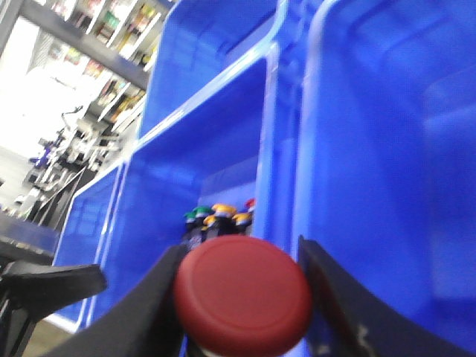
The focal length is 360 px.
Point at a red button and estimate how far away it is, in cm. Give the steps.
Location: (242, 293)
Opposite edges: (175, 296), (310, 296)
Apparent span = 310 − 175 = 135 px
Real span ≈ 3.5 cm
Depth = focal length × real span / apparent span = 360 × 3.5 / 135 = 9.3 cm
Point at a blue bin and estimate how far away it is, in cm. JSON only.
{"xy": [385, 178], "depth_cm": 31.7}
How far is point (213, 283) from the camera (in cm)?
9.3
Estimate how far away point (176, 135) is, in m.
0.600
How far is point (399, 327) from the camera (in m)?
0.069
